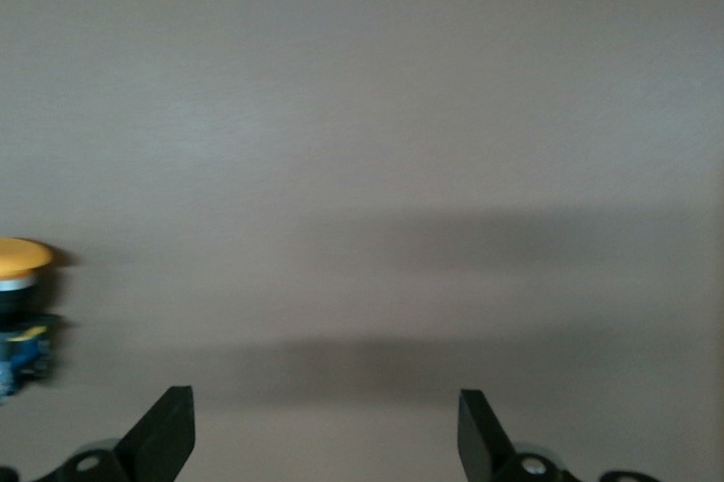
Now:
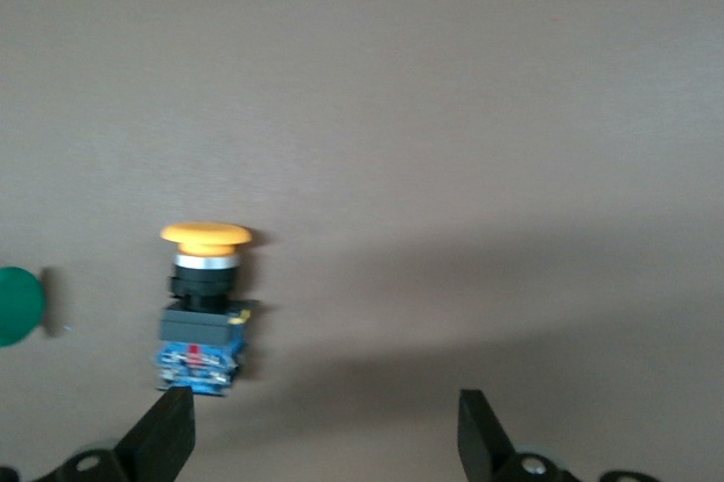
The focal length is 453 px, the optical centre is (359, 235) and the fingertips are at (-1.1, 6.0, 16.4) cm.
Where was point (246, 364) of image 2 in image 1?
[46, 371]
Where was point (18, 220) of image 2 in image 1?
out of view
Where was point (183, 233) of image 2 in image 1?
out of view
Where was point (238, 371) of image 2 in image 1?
[31, 379]
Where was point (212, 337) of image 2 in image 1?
out of view
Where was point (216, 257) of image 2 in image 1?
[2, 280]
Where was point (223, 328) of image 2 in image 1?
[0, 345]
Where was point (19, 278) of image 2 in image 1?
out of view
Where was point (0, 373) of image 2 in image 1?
out of view
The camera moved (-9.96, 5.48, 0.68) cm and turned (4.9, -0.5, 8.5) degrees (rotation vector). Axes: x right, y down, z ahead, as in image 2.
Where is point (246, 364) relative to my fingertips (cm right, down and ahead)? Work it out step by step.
Match in image 1: (46, 371)
Lens distortion: small
With the camera's turn undone = (46, 371) rotated by (-4.9, 0.5, -8.5) degrees = (68, 460)
Disparity in x = 68 - 246 = -178 px
Pixels from centre = 68 - 359 = -291 px
Depth = (focal length · move right - pixels from centre · move ahead) / disparity = (453 · (-9.96) - (-291) · 0.68) / (-178) = (-4511.88 - (-197.88)) / (-178) = -4314 / (-178) = 24.2 cm
Right of the camera = (x - centre x) · depth / focal length = (246 - 359) · 24.2 / 453 = -6.0 cm
Down from the camera = (y - centre y) · depth / focal length = (364 - 235) · 24.2 / 453 = 6.9 cm
Offset = (right, down, depth) - fingertips = (-6.0, 6.9, 24.2) - (-1.1, 6.0, 16.4) = (-4.9, 0.9, 7.8) cm
If I closed now, would that point be between the fingertips? no
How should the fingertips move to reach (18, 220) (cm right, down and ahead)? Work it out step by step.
Match in image 1: out of view, so can't triangulate
Depth ≈ 23.8 cm
Right of the camera ≈ -18.2 cm
Down from the camera ≈ -0.8 cm
Offset = (right, down, depth) - fingertips = (-18.2, -0.8, 23.8) - (-1.1, 6.0, 16.4) = (-17.1, -6.8, 7.4) cm
If I closed now, would that point be between the fingertips? no
